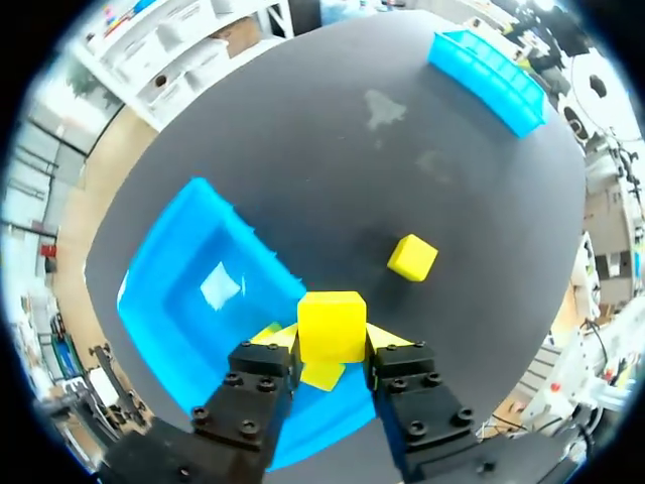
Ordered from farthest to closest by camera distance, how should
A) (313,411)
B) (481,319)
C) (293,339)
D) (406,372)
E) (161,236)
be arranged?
(481,319) > (313,411) > (161,236) > (293,339) > (406,372)

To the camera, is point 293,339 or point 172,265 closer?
point 293,339

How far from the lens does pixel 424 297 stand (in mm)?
195

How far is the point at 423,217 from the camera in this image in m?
0.20

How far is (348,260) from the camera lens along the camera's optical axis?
200 millimetres

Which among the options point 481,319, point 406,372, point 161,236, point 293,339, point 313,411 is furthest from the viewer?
point 481,319

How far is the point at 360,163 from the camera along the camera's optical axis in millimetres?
213

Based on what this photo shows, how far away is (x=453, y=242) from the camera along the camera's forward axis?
202 millimetres

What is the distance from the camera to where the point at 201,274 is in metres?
0.20

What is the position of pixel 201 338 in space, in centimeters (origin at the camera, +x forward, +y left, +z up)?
(18.8, 14.6, -10.3)

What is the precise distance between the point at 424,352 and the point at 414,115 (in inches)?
10.59

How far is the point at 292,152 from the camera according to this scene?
8.48 inches

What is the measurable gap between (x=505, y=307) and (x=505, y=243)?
0.08 m

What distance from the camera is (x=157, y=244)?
0.14 metres

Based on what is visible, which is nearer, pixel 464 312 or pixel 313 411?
pixel 313 411

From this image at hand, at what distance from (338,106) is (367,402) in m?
0.31

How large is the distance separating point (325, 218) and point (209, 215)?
11.4cm

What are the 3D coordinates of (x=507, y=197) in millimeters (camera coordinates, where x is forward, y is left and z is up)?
(208, -237, 67)

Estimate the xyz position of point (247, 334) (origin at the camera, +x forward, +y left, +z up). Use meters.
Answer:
(0.190, 0.086, -0.089)

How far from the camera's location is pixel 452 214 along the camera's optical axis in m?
0.21

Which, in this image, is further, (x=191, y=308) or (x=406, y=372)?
(x=191, y=308)

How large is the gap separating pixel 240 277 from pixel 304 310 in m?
0.13

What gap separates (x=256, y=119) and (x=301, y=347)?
25.9 centimetres
